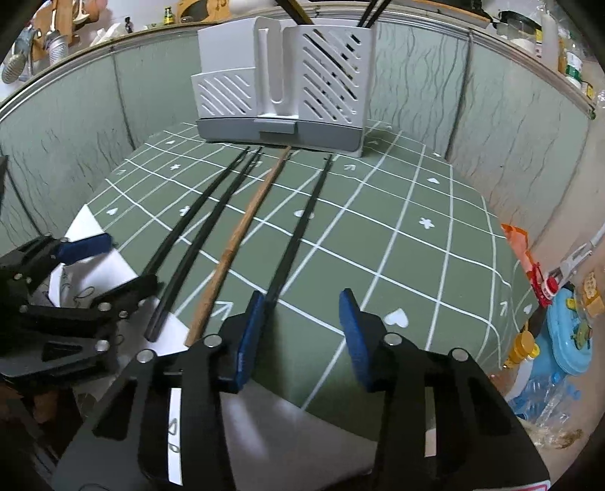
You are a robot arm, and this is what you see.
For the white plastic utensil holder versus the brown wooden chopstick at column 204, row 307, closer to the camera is the brown wooden chopstick.
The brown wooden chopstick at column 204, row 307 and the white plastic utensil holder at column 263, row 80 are 25.7 centimeters apart.
